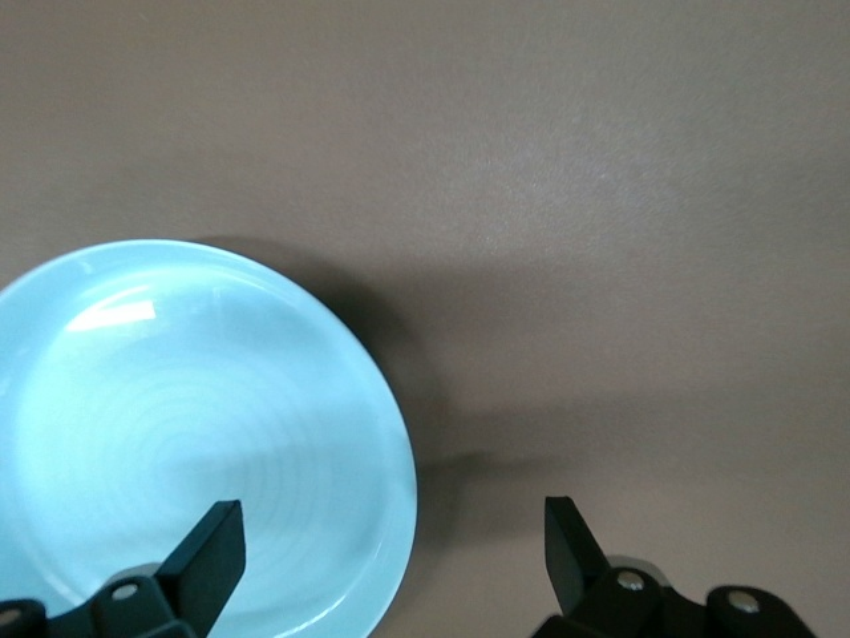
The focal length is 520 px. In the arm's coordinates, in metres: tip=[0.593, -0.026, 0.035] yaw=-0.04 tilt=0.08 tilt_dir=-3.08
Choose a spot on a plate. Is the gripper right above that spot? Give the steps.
Plate: at (175, 379)
Spot straight below the gripper: (405, 468)
Error right in the image: about -0.091 m
Error up in the image: about 0.032 m
Image right, in the arm's axes = (cos(yaw), sin(yaw)) = (cos(-0.04), sin(-0.04)) = (0.999, -0.040)
Image up, in the arm's axes = (-sin(yaw), cos(yaw)) = (0.040, 0.999)
Move = error right * image right + error up * image up = -0.091 * (0.999, -0.040) + 0.032 * (0.040, 0.999) = (-0.090, 0.036) m
Target = tip + move = (0.593, -0.026) + (-0.090, 0.036) = (0.503, 0.010) m
Distance to move = sqrt((-0.090)^2 + 0.036^2) = 0.097 m
Lined up (within 0.02 m)? 0.097 >= 0.02, so no
